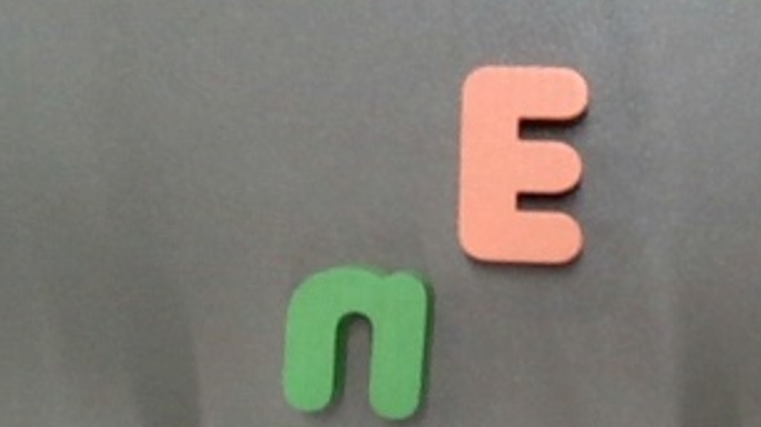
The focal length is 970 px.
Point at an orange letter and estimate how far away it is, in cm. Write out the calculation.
Position in the image: (505, 168)
Endpoints: (520, 263), (526, 68)
Span in the image = sqrt((526 - 520)^2 + (263 - 68)^2) = 195 px
Actual span: about 3.2 cm
Distance = focal length * actual span / span in the image = 970 * 3.2 / 195 = 15.9 cm
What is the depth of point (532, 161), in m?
0.157
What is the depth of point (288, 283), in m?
0.168
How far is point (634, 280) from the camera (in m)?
0.165
